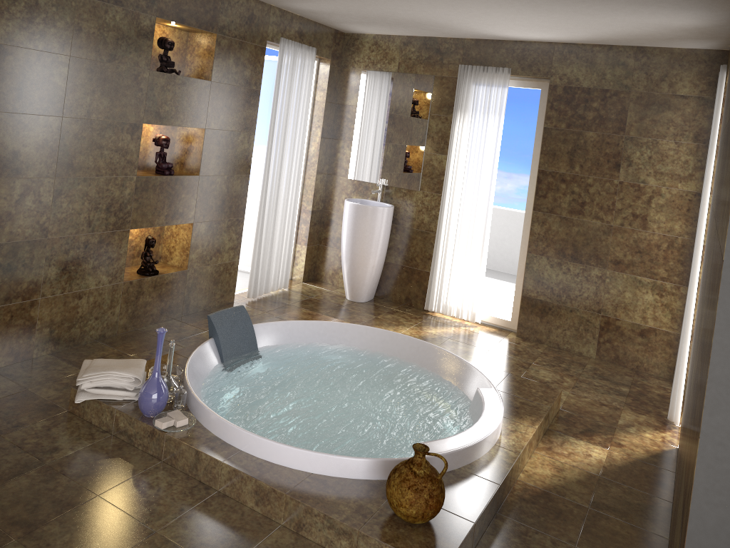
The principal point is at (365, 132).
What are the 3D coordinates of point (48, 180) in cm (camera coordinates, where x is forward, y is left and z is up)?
(357, 183, -28)

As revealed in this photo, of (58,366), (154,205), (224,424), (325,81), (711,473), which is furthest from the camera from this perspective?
(325,81)

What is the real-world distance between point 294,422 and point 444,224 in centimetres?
275

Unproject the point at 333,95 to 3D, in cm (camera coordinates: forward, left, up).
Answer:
(613, 31, 36)

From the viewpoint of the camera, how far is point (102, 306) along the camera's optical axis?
3999 millimetres

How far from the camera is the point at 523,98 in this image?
66.0 feet

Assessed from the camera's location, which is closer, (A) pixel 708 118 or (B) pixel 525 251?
(A) pixel 708 118

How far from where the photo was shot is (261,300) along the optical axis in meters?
5.30

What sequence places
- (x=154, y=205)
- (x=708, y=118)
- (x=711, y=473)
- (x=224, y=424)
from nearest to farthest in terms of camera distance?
(x=711, y=473)
(x=224, y=424)
(x=154, y=205)
(x=708, y=118)

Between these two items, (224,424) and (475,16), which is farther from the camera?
(475,16)

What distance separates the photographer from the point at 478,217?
539 cm

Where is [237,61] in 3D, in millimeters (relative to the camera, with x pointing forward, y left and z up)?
(4846, 1001, 559)

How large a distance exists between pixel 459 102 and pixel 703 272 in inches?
108

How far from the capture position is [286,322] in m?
4.21

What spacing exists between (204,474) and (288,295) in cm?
292

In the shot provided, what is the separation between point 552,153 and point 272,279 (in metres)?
2.68

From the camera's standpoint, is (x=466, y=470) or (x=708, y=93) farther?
(x=708, y=93)

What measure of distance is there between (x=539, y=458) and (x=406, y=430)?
2.35ft

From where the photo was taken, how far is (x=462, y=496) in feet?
8.43

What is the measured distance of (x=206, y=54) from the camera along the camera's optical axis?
4657 millimetres

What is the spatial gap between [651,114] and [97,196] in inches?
159

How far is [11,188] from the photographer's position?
3.38 metres

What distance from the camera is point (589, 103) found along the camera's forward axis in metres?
5.01
